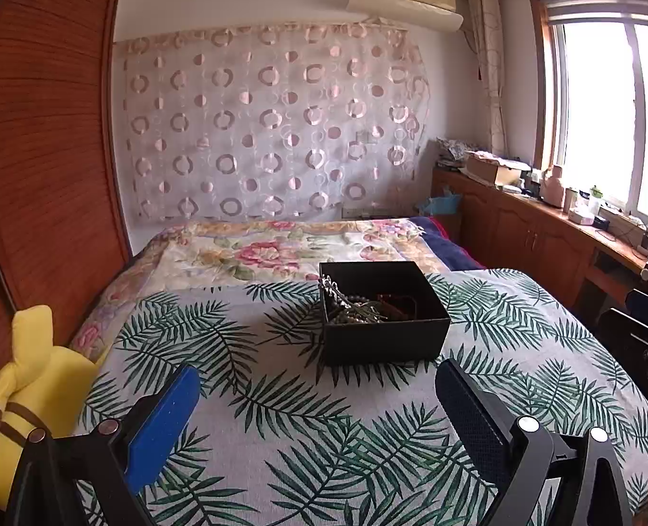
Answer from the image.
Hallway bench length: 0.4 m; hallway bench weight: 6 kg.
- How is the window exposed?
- Overexposed, nearly white
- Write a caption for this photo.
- An open black box sits on a leaf-patterned cloth in a bright bedroom.
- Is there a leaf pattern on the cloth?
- Yes, green leaves
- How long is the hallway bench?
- The hallway bench is 0.4 m long.
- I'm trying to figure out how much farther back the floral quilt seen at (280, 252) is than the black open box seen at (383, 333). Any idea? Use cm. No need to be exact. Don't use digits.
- ninety-six centimetres
